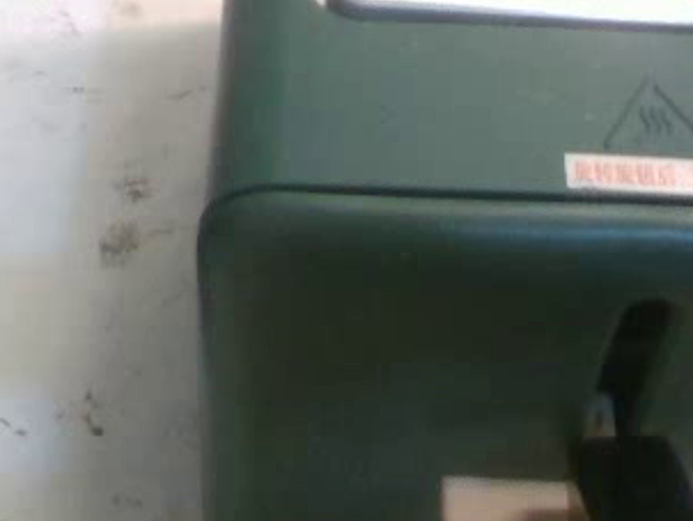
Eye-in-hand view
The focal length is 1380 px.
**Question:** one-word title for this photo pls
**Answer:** Appliance

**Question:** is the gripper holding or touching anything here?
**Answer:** Can't tell for sure, since the dark parts at the lower right are blurry and no clear grasp is visible.

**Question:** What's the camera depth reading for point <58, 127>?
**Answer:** Somewhere near 0.406 meters.

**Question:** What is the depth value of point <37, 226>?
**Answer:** 0.382 meters.

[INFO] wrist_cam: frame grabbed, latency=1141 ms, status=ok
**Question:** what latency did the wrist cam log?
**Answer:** 1141 ms

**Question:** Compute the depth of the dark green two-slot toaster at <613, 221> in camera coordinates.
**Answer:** Somewhere near 0.187 meters.

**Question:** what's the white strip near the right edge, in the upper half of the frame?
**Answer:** It's a white sticker with red Chinese characters on it.

